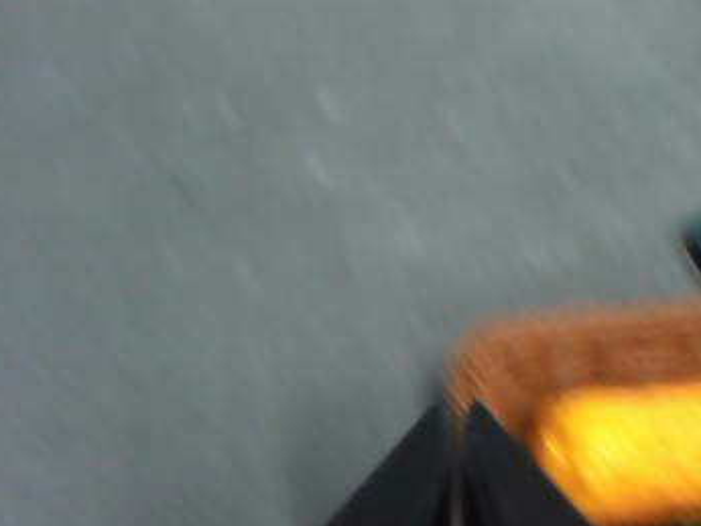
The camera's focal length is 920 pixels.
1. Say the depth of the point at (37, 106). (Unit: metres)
0.610 metres
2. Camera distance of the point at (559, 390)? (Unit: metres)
0.378 metres
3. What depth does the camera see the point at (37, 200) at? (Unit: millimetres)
533 millimetres
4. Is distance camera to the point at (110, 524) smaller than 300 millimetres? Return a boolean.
false
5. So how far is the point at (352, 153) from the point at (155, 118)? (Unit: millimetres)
128 millimetres
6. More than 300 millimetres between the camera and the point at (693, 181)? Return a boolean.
true
